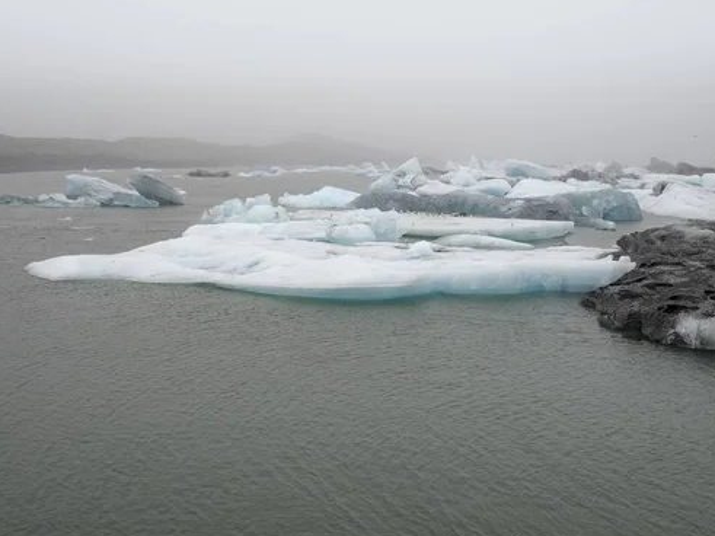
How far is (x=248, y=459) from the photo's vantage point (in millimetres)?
8057

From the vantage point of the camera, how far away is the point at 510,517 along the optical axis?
6.99 metres

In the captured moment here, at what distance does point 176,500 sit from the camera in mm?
7088

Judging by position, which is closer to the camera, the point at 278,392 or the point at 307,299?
the point at 278,392

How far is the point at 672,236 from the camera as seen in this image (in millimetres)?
18206

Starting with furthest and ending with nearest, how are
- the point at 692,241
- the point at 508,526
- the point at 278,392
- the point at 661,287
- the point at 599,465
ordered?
1. the point at 692,241
2. the point at 661,287
3. the point at 278,392
4. the point at 599,465
5. the point at 508,526

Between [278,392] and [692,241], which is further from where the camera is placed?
[692,241]

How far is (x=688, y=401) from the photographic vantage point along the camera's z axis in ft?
34.1

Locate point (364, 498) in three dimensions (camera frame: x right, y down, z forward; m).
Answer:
(0.08, 2.47, 7.23)

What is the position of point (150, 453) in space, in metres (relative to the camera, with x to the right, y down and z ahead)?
(-2.51, 2.25, 8.13)

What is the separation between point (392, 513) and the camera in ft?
22.9

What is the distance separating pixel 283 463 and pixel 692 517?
14.7ft

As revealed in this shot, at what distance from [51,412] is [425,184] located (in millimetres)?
37504

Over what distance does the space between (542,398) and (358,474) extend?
3.76m

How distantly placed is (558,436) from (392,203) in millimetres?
25255

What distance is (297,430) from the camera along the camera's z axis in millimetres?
8899

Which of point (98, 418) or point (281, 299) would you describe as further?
point (281, 299)

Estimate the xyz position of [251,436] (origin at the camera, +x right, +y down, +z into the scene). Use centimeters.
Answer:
(-138, 218, 871)

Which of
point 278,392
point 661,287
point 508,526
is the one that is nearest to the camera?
point 508,526

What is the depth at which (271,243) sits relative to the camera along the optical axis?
20470 millimetres

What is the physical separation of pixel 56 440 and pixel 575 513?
622 cm

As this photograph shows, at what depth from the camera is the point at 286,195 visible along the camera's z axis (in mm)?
39806

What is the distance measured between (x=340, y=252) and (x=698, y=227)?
9768mm
